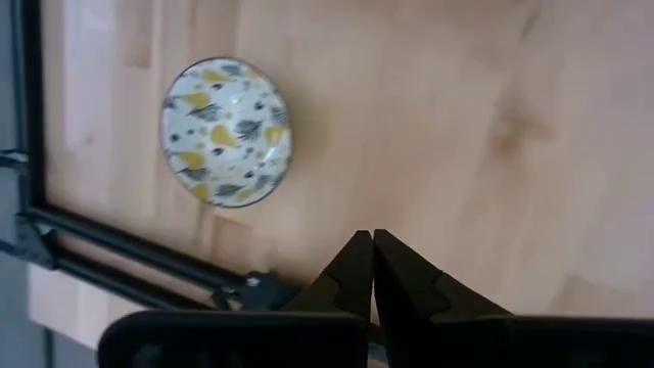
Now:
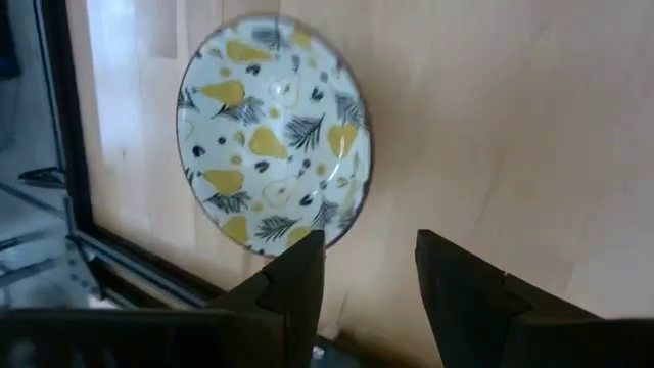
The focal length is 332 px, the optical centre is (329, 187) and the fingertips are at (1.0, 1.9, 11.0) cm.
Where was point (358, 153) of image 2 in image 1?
[284, 144]
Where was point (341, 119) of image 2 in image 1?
[274, 122]
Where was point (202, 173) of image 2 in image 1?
[177, 153]
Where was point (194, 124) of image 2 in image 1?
[173, 119]
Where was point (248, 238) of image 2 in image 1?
[210, 196]
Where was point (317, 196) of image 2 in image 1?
[256, 172]
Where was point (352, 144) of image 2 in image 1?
[280, 139]
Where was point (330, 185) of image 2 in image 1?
[265, 164]
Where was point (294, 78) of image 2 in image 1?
[244, 94]
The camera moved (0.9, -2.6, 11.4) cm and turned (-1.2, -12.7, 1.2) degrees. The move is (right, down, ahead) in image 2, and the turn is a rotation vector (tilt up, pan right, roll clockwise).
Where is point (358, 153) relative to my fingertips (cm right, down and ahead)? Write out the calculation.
Same point in image 1: (284, 144)
Lens distortion: small
With the camera's turn undone = (284, 144) rotated by (1.2, 12.7, -1.2) degrees = (357, 137)
Shift in y = 137 - 153 = -16 px
Pixels from centre = 137 - 187 = -50 px
Depth = (focal length * move down - pixels from centre * move ahead) / shift = (332 * (-2.6) - (-50) * 11.4) / (-16) = (-863.2 - (-570)) / (-16) = -293.2 / (-16) = 18.3 cm
Right of the camera = (x - centre x) * depth / focal length = (358 - 329) * 18.3 / 332 = 1.6 cm
Down from the camera = (y - centre y) * depth / focal length = (153 - 187) * 18.3 / 332 = -1.9 cm
From the fingertips = (right, down, depth) - fingertips = (1.6, -1.9, 18.3) - (1.0, 1.9, 11.0) = (0.6, -3.8, 7.3) cm
Would the fingertips close on that exact spot? no
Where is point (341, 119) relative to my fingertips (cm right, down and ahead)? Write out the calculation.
Same point in image 1: (274, 122)
Lens distortion: small
With the camera's turn undone = (274, 122) rotated by (1.2, 12.7, -1.2) degrees = (347, 116)
Shift in x = 347 - 341 = 6 px, too small to triangulate
Estimated depth: about 18.8 cm
Right of the camera = (x - centre x) * depth / focal length = (341 - 329) * 18.8 / 332 = 0.7 cm
Down from the camera = (y - centre y) * depth / focal length = (119 - 187) * 18.8 / 332 = -3.9 cm
From the fingertips = (right, down, depth) - fingertips = (0.7, -3.9, 18.8) - (1.0, 1.9, 11.0) = (-0.3, -5.8, 7.8) cm
Would the fingertips close on that exact spot? no
